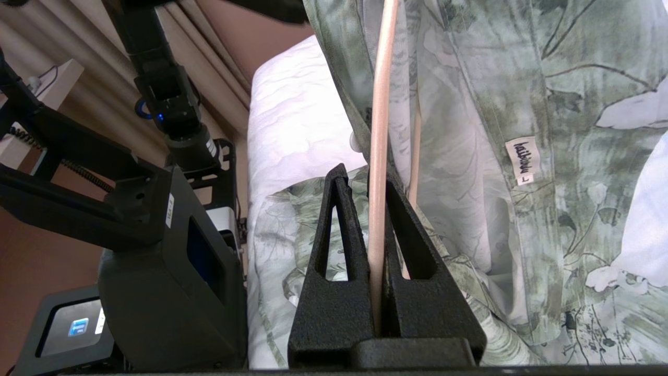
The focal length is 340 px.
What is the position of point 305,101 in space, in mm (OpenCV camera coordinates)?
(-69, -206, 775)

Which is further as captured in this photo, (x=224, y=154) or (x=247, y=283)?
(x=224, y=154)

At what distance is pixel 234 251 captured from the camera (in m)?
0.582

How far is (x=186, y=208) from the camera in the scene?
1.272ft

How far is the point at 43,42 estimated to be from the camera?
1377mm

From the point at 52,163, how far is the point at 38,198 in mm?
71

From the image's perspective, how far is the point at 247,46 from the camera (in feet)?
5.210

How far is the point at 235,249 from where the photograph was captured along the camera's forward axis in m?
0.592

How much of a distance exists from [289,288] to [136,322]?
0.598 feet

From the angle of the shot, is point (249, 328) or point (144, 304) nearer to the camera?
point (144, 304)

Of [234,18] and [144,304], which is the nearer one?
[144,304]

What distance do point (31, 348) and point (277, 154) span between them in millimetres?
480

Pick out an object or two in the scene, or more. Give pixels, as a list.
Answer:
- shirt [469, 157]

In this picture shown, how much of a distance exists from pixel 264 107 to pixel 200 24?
3.041 ft

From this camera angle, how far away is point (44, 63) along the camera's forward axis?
4.591ft

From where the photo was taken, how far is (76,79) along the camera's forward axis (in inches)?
54.81

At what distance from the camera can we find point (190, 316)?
37.0cm

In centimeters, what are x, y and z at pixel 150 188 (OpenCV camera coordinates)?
(-18.6, -0.1, 33.5)
